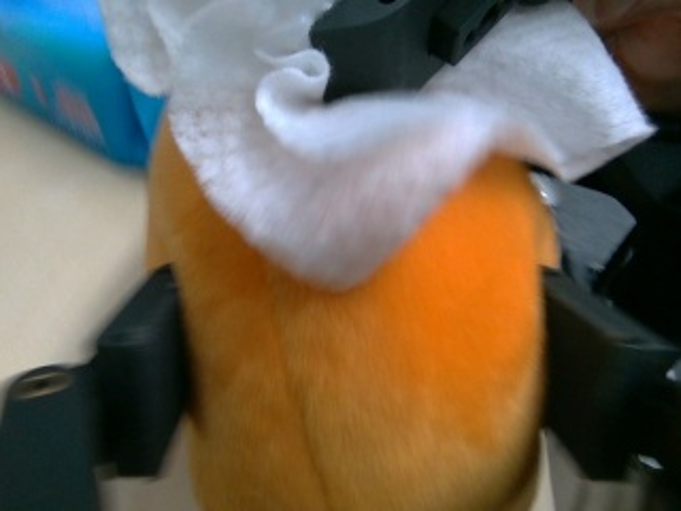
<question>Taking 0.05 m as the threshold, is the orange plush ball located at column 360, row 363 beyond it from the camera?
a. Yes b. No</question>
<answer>a</answer>
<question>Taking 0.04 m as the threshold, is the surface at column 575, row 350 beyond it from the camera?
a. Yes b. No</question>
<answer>a</answer>
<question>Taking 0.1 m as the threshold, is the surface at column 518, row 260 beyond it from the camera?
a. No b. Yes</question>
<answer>a</answer>
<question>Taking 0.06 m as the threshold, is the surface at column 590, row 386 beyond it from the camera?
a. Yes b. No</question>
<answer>a</answer>
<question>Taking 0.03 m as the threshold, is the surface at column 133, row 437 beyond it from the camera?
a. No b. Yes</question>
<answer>b</answer>
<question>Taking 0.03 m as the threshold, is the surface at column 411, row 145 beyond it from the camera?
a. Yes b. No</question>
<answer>a</answer>
